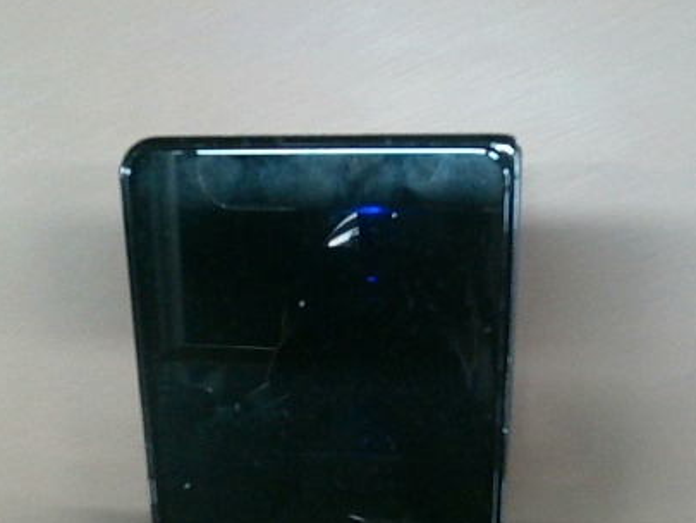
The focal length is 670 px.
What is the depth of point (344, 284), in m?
0.115
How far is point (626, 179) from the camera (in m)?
0.146
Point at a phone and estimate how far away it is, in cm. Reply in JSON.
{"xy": [322, 281], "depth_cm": 11.5}
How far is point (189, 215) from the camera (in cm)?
11.3
